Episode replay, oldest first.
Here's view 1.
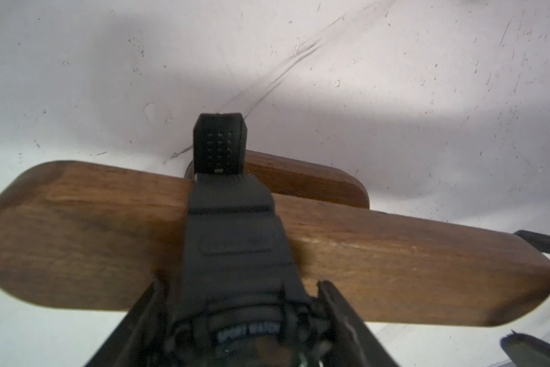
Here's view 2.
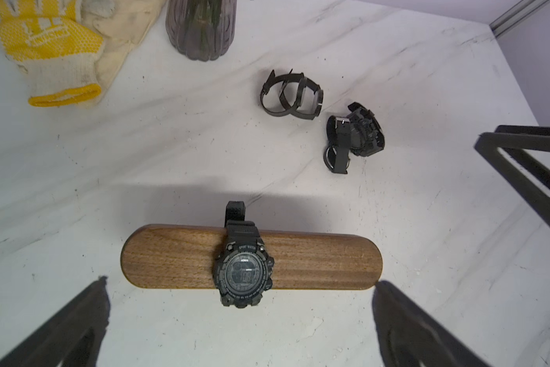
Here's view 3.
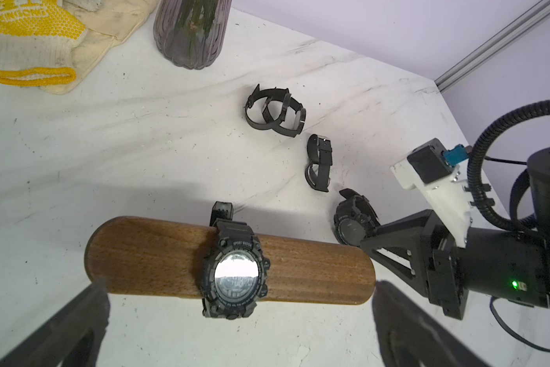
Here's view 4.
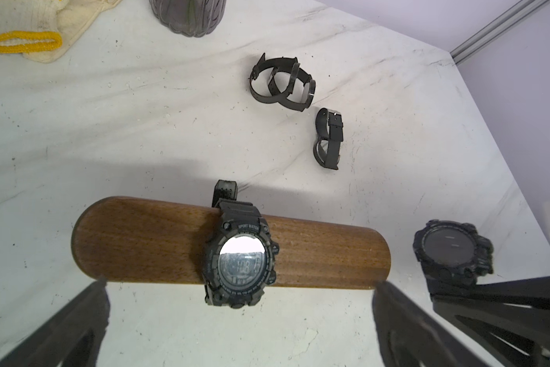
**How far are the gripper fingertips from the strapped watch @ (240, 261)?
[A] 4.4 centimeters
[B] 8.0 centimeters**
[B] 8.0 centimeters

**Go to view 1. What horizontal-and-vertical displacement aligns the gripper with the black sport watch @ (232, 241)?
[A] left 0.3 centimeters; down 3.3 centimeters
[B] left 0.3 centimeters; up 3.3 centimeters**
[B] left 0.3 centimeters; up 3.3 centimeters

